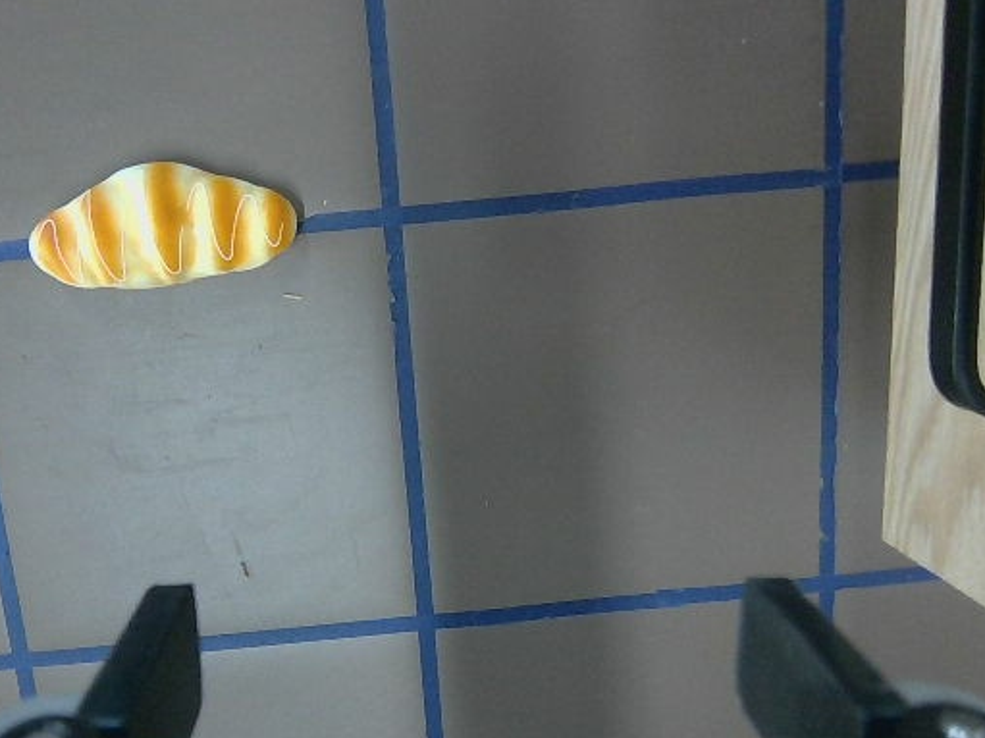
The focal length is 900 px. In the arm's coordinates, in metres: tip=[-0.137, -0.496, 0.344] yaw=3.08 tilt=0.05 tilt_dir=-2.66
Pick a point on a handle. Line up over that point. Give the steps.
Handle: at (955, 347)
Going straight down, the gripper lands at: (410, 339)
Gap right in the picture ~ 0.188 m
Gap up in the picture ~ 0.019 m
Picture right, in the arm's axes = (cos(yaw), sin(yaw)) = (cos(3.08), sin(3.08)) = (-0.998, 0.062)
Picture up, in the arm's axes = (-sin(yaw), cos(yaw)) = (-0.062, -0.998)
Move = gap right * picture right + gap up * picture up = 0.188 * (-0.998, 0.062) + 0.019 * (-0.062, -0.998) = (-0.189, -0.007) m
Target = tip + move = (-0.137, -0.496) + (-0.189, -0.007) = (-0.326, -0.503) m
Distance to move = sqrt((-0.189)**2 + (-0.007)**2) = 0.189 m
Lined up to begin with (within 0.02 m)? 0.189 >= 0.02, so no
